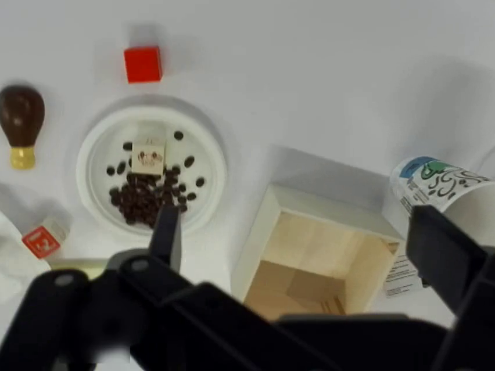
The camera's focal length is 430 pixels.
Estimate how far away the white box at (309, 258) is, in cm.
44.2
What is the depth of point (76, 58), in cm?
41.5
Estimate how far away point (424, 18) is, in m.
0.407
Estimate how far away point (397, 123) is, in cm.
44.0
